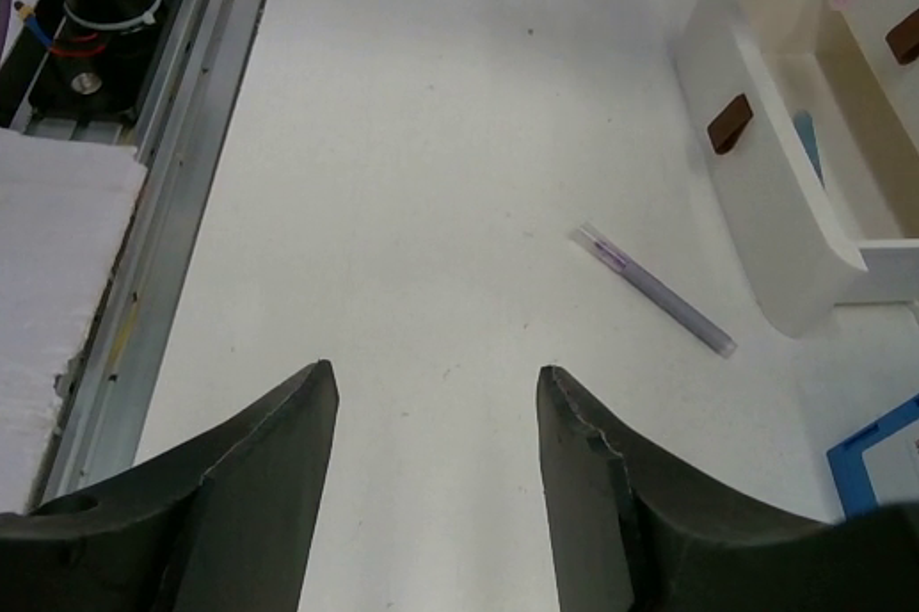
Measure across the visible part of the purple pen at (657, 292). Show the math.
Real size: about 11.9 cm
Endpoints: (580, 230), (732, 352)
Apparent size = sqrt((732 - 580)^2 + (352 - 230)^2) = 195 px
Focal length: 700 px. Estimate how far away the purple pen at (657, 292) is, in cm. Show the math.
Distance = focal length * real size / apparent size = 700 * 11.9 / 195 = 42.7 cm
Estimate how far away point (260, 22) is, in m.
0.524
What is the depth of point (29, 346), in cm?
37.1
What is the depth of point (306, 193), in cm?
44.4
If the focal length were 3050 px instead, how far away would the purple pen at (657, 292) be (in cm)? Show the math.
Distance = focal length * real size / apparent size = 3050 * 11.9 / 195 = 186.1 cm
